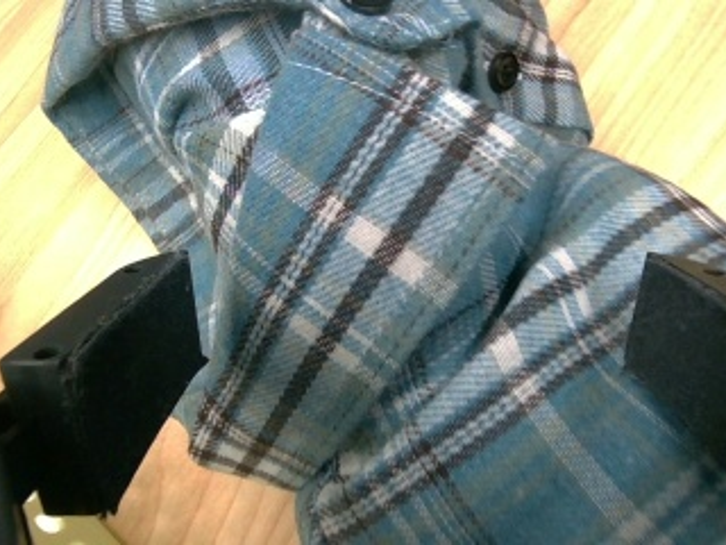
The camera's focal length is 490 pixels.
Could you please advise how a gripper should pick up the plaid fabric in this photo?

Pinch a raised fold of the cloth gently and lift it slowly so it doesn't snag or slip.

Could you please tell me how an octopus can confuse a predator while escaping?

An octopus can release a cloud of dark ink to hide its escape.

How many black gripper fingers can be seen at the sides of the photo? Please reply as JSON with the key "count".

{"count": 2}

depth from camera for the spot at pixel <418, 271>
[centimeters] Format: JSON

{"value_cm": 8.6}

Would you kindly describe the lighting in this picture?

Bright, with a pale, washed-out look

